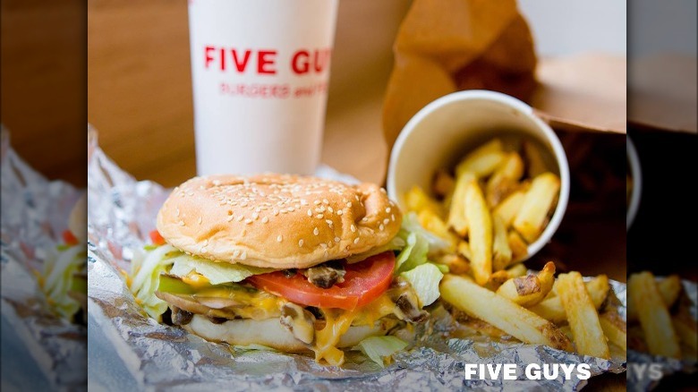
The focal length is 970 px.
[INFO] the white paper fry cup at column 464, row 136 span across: 9.2 cm
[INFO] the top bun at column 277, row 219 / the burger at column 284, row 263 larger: the burger
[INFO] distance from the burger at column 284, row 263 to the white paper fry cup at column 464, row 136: 17.0 cm
